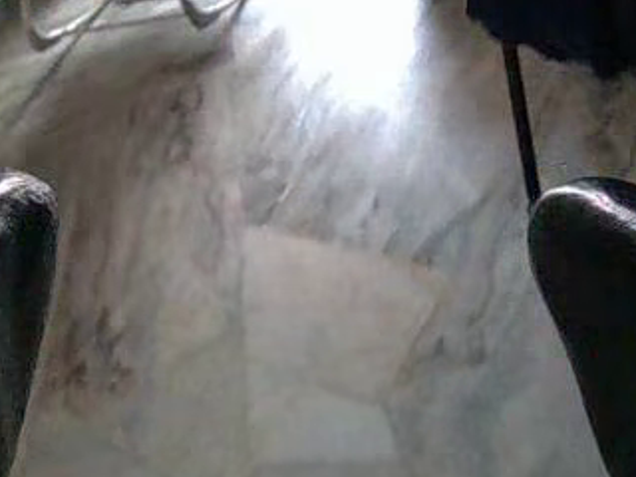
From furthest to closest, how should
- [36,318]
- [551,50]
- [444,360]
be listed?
1. [444,360]
2. [551,50]
3. [36,318]

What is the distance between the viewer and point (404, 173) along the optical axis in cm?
116.8

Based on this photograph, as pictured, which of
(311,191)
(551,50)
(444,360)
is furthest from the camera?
(311,191)

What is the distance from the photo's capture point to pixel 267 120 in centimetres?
136.3

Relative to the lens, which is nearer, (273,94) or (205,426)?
(205,426)

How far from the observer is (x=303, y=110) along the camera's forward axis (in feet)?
4.437

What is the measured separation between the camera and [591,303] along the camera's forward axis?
0.301ft

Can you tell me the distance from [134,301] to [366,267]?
0.337 m

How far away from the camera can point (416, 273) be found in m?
1.032

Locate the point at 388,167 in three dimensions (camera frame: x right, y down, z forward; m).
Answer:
(0.102, -0.106, 1.189)

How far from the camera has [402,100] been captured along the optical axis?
129.0 cm

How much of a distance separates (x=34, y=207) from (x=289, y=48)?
145.9cm

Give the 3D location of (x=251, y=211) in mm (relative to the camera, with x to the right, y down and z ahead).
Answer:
(-100, -42, 1208)

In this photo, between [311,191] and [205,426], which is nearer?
[205,426]

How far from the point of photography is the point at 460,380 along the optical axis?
91.2 cm

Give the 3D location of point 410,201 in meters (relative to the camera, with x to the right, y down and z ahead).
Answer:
(0.126, -0.053, 1.125)

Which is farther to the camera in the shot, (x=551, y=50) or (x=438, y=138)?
(x=438, y=138)

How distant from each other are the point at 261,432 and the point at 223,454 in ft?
0.159

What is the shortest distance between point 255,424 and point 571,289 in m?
0.878

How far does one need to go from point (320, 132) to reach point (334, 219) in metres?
0.206

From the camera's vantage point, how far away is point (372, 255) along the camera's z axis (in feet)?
3.529

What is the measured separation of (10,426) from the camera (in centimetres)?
8.6

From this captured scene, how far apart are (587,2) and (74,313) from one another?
943 millimetres
